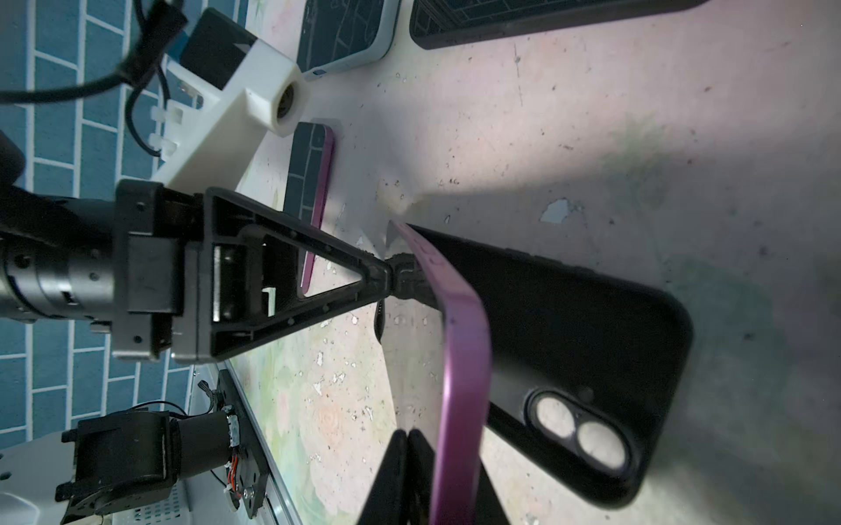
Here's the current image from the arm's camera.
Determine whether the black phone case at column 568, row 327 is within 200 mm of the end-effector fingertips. Yes.
